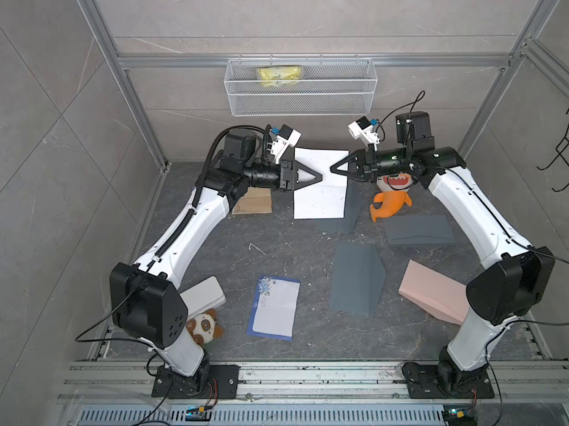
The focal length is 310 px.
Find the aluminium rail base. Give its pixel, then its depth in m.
(93, 393), 0.748 m
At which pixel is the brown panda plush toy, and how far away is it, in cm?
(203, 328), 80.0 cm
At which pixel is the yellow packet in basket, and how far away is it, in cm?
(284, 77), 85.5 cm
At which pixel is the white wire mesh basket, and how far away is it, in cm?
(276, 86), 90.7 cm
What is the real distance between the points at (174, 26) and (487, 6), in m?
0.868
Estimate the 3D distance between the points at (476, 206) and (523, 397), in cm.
57.1
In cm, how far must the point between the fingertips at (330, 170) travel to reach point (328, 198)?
6.5
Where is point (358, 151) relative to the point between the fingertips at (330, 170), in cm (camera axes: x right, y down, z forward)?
5.9, -4.1, -2.7
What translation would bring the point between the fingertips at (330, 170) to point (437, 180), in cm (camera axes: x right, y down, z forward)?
17.8, 2.6, -14.7
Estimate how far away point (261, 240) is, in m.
1.006
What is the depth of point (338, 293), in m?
0.895
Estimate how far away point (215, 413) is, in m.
0.718
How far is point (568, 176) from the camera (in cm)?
77.1
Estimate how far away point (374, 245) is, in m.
0.994
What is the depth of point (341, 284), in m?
0.906
